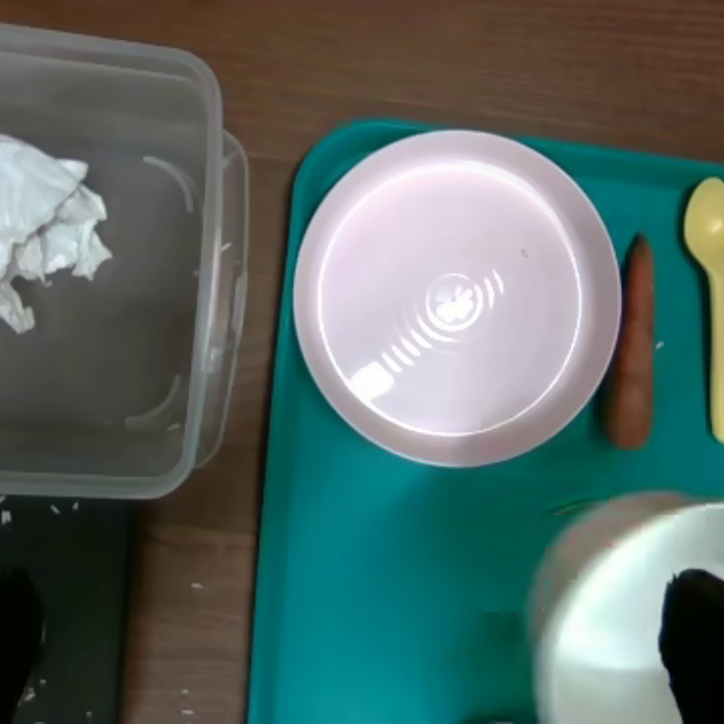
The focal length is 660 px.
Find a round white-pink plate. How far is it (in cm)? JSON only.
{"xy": [457, 282], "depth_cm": 38.1}
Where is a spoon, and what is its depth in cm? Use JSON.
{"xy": [706, 222], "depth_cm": 38.7}
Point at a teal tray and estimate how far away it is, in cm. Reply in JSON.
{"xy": [403, 544], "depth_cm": 38.2}
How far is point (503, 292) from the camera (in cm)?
38.4
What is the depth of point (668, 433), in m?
0.399
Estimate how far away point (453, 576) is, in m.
0.385
